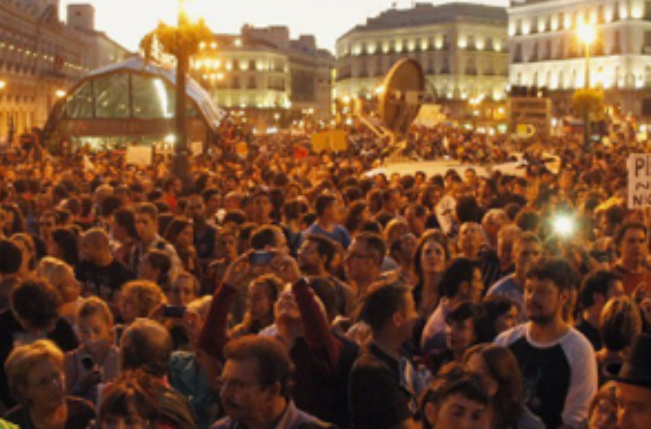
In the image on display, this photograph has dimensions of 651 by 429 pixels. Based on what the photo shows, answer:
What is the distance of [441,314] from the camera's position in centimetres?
671

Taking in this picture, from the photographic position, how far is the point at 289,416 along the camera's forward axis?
4290 millimetres

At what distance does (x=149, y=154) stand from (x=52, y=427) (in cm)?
2218

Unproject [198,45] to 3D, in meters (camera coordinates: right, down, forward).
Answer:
(-2.38, -3.17, 20.48)

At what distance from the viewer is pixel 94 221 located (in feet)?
40.4

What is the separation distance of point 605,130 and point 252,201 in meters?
35.5

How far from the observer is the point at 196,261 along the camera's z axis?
10080 mm

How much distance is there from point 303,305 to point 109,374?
1.23 metres

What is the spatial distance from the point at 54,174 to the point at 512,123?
26341 millimetres

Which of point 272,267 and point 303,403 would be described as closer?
point 303,403

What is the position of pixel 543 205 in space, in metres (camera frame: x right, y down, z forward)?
(2.66, -0.11, 13.56)

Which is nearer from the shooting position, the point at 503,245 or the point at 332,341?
the point at 332,341

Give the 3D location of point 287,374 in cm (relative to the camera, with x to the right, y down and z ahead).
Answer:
(-15, 62, 427)

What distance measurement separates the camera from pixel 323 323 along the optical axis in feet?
17.7

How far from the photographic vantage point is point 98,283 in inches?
332

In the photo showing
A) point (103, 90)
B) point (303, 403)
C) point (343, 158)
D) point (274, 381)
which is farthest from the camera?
point (103, 90)

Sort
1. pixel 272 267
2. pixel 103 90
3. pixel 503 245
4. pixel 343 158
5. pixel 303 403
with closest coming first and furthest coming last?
pixel 303 403 → pixel 272 267 → pixel 503 245 → pixel 343 158 → pixel 103 90

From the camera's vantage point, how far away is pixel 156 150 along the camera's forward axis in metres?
30.0

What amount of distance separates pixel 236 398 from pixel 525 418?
1.23 m

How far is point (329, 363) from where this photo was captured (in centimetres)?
547

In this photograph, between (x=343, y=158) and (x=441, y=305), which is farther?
(x=343, y=158)

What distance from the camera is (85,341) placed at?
5962mm

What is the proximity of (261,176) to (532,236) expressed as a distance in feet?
35.9
